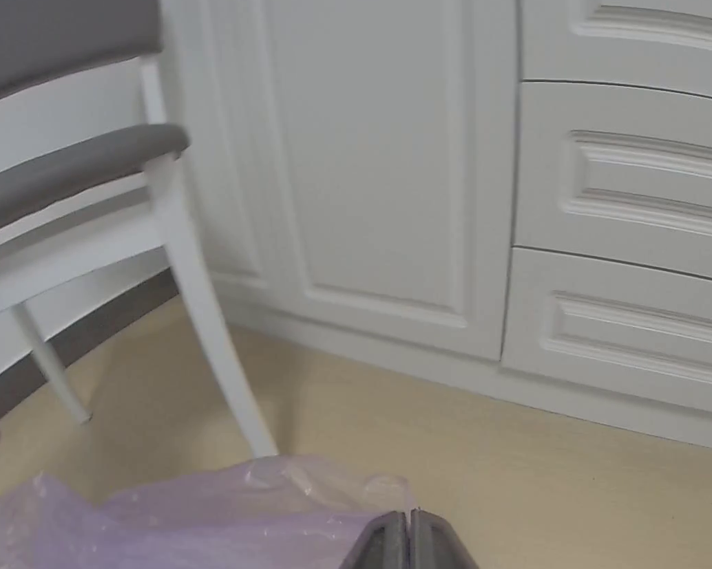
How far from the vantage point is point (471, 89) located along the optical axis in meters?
0.35

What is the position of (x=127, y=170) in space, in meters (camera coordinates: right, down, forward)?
(-0.171, -0.088, 0.244)

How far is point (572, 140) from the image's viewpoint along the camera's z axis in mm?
315

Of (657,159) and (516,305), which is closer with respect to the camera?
(657,159)

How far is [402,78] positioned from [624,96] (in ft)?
0.79

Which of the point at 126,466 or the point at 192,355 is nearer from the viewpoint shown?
the point at 126,466

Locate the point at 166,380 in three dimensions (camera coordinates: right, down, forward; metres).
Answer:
(-0.408, 0.193, 0.702)

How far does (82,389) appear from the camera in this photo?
71.8 centimetres

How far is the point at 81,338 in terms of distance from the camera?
2.794 feet

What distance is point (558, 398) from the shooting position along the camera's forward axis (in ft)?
1.49

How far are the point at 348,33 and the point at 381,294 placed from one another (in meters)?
0.36

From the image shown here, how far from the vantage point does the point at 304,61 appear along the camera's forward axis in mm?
448

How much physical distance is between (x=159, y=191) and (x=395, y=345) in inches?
16.91

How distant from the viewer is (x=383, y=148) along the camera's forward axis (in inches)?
17.45

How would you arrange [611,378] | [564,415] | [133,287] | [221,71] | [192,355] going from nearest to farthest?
[611,378]
[564,415]
[221,71]
[192,355]
[133,287]

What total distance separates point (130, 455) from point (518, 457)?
24.66 inches

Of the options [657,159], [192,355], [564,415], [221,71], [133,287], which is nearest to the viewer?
[657,159]

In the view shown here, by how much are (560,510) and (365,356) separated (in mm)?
412

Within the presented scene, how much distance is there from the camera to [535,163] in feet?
1.14

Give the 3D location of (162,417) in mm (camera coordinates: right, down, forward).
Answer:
(-368, 236, 601)

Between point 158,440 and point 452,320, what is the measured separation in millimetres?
532

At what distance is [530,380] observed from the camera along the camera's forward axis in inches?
18.45

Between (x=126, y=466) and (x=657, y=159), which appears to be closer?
(x=657, y=159)
